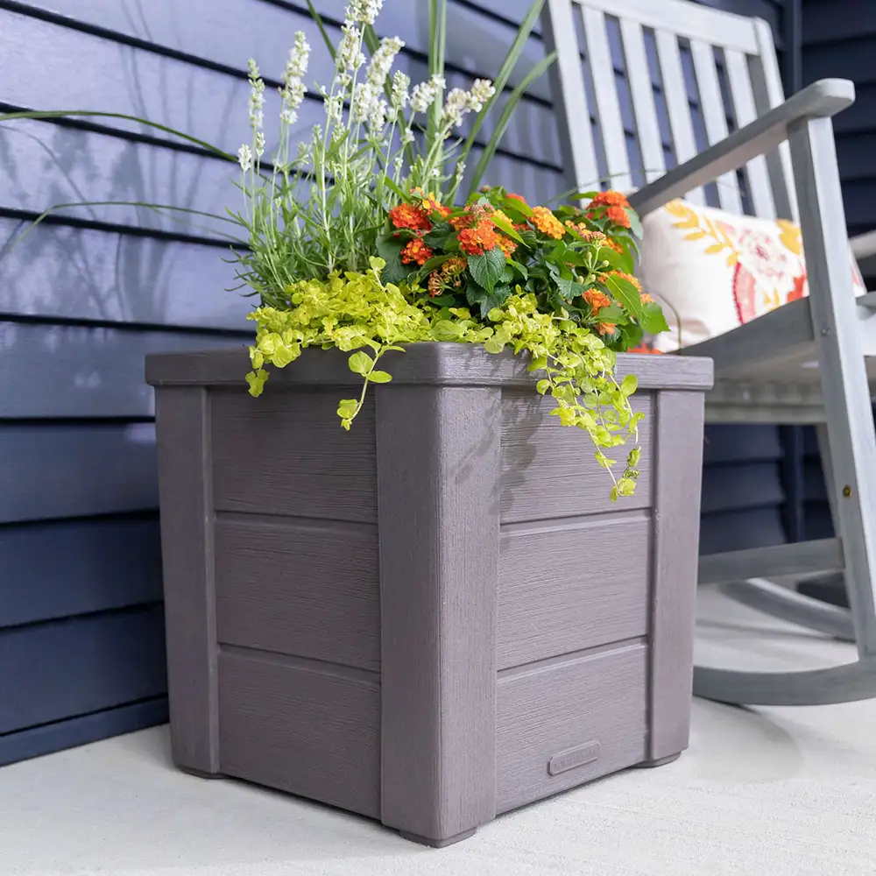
The dark cedar planter sits 174 centimetres from the camera.
The planter foot at x=437, y=841 sits 175 centimetres from the camera.
The planter rim sits 173 centimetres from the camera.
